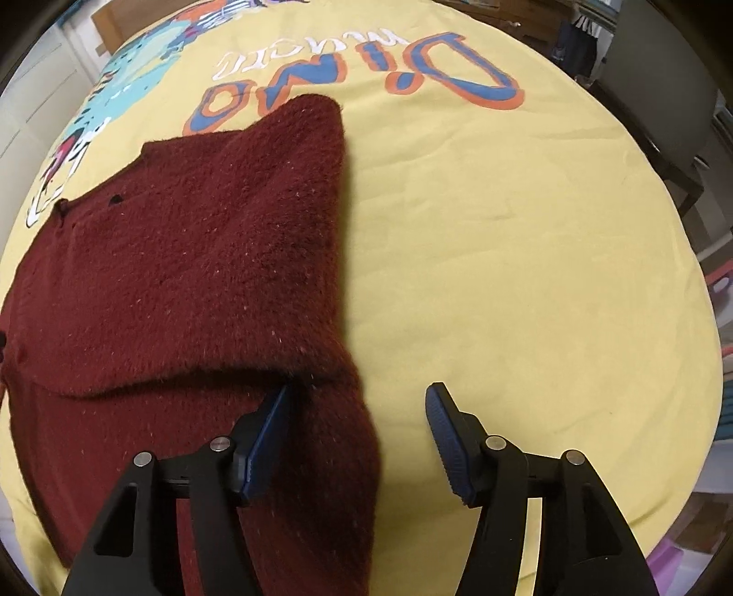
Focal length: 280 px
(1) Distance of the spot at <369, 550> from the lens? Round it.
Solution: Roughly 4 in.
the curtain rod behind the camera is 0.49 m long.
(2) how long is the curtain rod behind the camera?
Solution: the curtain rod is 0.49 m long.
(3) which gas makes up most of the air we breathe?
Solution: nitrogen
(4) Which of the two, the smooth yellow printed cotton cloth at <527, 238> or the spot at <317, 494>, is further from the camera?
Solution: That would be the smooth yellow printed cotton cloth at <527, 238>.
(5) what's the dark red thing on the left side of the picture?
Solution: a folded fuzzy garment
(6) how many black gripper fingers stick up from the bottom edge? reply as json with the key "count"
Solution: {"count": 2}
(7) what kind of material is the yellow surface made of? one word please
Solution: fabric
